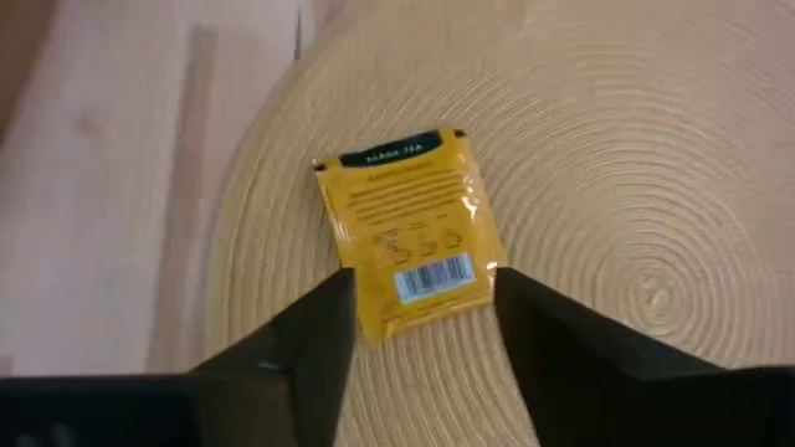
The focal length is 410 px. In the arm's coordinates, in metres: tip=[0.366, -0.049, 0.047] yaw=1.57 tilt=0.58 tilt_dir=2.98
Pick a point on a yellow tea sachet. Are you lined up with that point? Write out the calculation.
Yellow tea sachet: pixel (408, 230)
Going straight down, the gripper lands at: (408, 295)
Gap right in the picture: about 0.000 m
Gap up in the picture: about 0.025 m
Picture right, in the arm's axes = (cos(yaw), sin(yaw)) = (cos(1.57), sin(1.57)) = (0.001, 1.000)
Picture up, in the arm's axes = (-sin(yaw), cos(yaw)) = (-1.000, 0.001)
Move = gap right * picture right + gap up * picture up = 0.000 * (0.001, 1.000) + 0.025 * (-1.000, 0.001) = (-0.025, 0.000) m
Goal = tip + move = (0.366, -0.049) + (-0.025, 0.000) = (0.341, -0.049) m
Length of the move = sqrt((-0.025)^2 + 0.000^2) = 0.025 m
Lined up (within 0.02 m)? 0.025 >= 0.02, so no
